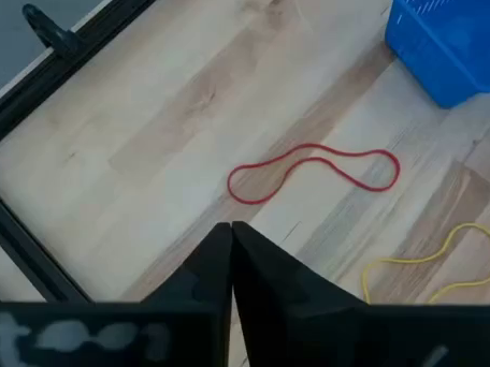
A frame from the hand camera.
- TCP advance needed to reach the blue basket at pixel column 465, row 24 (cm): 26
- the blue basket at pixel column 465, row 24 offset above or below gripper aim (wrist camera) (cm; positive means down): -8
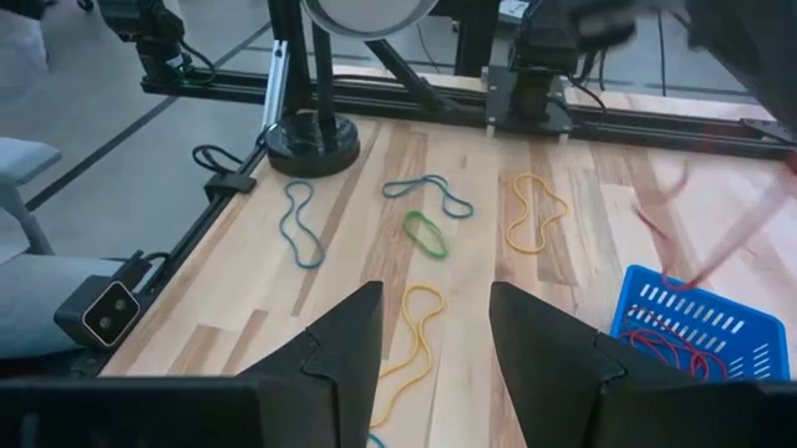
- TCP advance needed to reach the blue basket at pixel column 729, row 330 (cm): 19
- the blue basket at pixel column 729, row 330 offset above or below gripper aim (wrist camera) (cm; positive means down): 14
